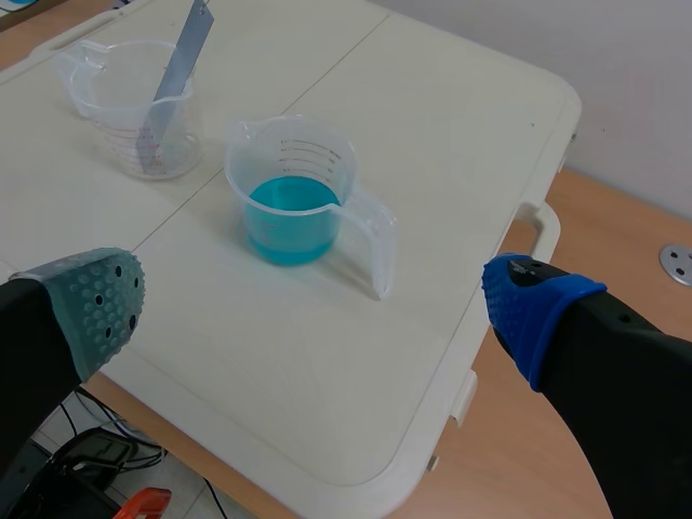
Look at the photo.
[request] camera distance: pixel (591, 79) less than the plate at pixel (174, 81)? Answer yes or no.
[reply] No.
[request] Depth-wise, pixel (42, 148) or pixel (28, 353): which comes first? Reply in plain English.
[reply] Between pixel (42, 148) and pixel (28, 353), the one more in the foreground is pixel (28, 353).
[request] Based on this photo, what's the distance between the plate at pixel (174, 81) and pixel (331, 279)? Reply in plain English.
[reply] The segment joining the plate at pixel (174, 81) and pixel (331, 279) has a length of 0.210 metres.
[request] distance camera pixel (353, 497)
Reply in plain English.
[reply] The camera's distance to pixel (353, 497) comes out to 0.267 metres.
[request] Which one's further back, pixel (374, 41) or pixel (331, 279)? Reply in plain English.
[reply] For pixel (374, 41) versus pixel (331, 279), the deeper object is pixel (374, 41).
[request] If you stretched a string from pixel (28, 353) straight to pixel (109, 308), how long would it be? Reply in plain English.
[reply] The distance of pixel (28, 353) from pixel (109, 308) is about 0.020 metres.
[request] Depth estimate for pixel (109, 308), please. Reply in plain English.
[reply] The camera sees pixel (109, 308) at a depth of 0.097 metres.
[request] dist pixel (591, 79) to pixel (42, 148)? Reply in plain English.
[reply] The direct distance between pixel (591, 79) and pixel (42, 148) works out to 0.722 metres.
